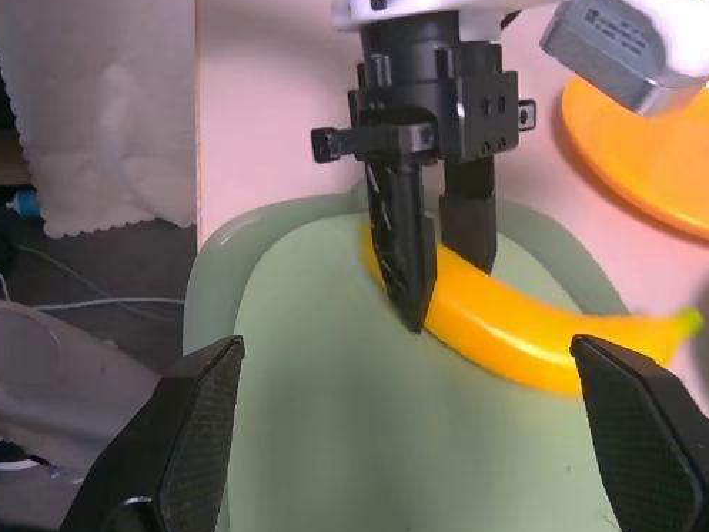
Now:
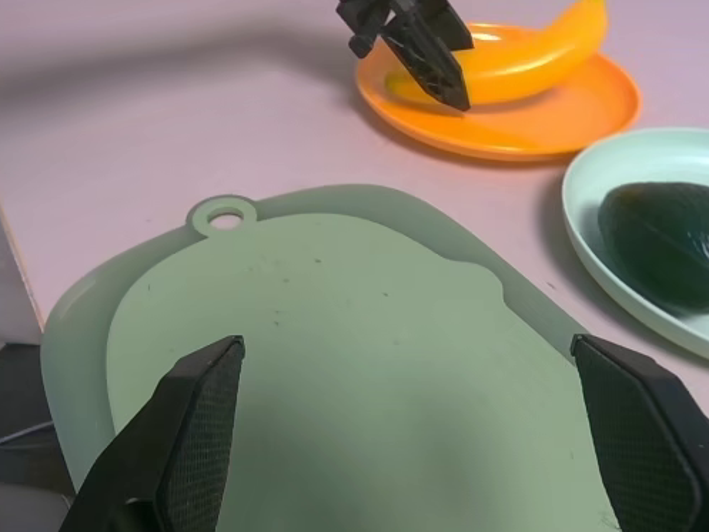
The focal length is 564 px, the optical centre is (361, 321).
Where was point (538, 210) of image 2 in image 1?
[701, 292]
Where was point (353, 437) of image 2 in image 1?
[432, 453]
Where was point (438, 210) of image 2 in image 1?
[595, 259]
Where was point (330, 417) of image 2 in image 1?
[418, 425]
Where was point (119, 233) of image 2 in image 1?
[290, 179]
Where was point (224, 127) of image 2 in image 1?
hidden
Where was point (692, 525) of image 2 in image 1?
on the gripper
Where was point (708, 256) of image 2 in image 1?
out of view
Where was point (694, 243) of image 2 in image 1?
out of view
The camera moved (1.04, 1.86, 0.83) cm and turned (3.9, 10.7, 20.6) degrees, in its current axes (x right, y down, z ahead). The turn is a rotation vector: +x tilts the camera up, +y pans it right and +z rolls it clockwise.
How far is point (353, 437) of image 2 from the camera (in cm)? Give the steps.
In image 1: (432, 453)
Lens distortion: small
Corrected for the turn = (432, 453) rotated by (-3.9, -10.7, -20.6) degrees = (378, 476)
Disparity in y = 476 − 437 = 39 px
Pixels from centre = 476 − 321 = 155 px
Depth = (focal length × move down − pixels from centre × move ahead) ÷ disparity = (564 × 1.86 − 155 × 0.83) ÷ 39 = (1049.04 − 128.65) ÷ 39 = 920.39 ÷ 39 = 23.6 cm
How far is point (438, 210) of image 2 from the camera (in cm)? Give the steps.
In image 1: (595, 259)
Lens distortion: small
Corrected for the turn = (595, 259) rotated by (-3.9, -10.7, -20.6) degrees = (453, 244)
Disparity in y = 244 − 210 = 34 px
Pixels from centre = 244 − 321 = -77 px
Depth = (focal length × move down − pixels from centre × move ahead) ÷ disparity = (564 × 1.86 − (-77) × 0.83) ÷ 34 = (1049.04 − (-63.91)) ÷ 34 = 1112.95 ÷ 34 = 32.7 cm
